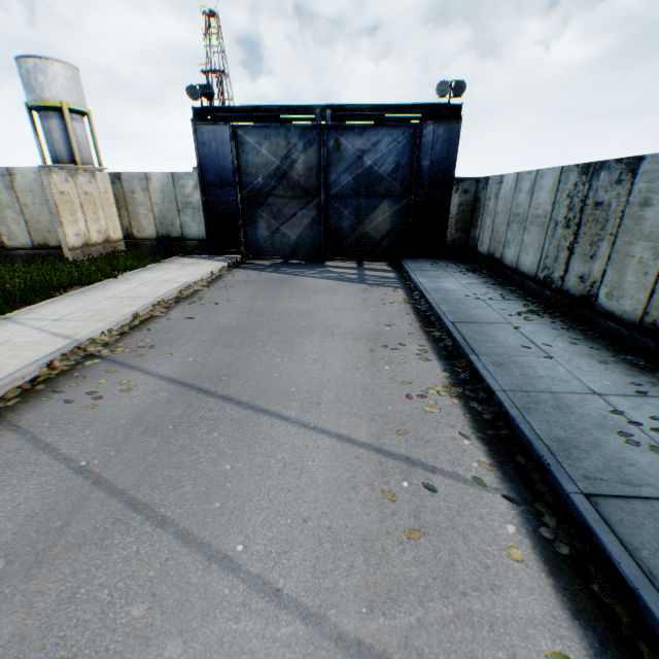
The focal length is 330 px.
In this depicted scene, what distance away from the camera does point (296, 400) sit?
5098mm

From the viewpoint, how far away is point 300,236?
1542 centimetres

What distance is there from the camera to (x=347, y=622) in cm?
245

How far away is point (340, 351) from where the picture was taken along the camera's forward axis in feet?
21.9

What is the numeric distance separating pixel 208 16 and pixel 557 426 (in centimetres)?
9192

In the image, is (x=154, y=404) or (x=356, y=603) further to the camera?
(x=154, y=404)

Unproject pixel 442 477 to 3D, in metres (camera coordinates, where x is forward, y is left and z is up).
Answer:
(3.71, -1.27, -1.67)

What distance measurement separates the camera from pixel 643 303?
5891 millimetres

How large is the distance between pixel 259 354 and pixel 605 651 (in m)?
5.65

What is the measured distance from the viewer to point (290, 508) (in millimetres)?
3342

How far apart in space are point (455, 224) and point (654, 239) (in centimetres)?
951

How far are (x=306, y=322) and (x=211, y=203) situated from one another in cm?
1011

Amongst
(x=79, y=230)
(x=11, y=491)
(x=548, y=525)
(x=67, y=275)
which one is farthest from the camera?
(x=79, y=230)

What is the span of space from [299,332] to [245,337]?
3.95ft

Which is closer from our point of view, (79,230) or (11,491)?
(11,491)

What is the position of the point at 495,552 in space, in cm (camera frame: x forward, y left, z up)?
(294, -148, -199)

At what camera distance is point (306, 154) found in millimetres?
14141

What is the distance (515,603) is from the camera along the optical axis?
8.42 feet

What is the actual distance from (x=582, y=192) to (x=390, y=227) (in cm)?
819

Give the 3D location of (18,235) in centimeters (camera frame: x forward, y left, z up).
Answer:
(1284, 1214, 367)

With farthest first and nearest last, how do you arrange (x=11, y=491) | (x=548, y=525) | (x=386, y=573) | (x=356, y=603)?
(x=11, y=491) → (x=548, y=525) → (x=386, y=573) → (x=356, y=603)

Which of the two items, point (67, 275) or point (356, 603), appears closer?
point (356, 603)

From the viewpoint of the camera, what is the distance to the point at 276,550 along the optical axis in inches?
116
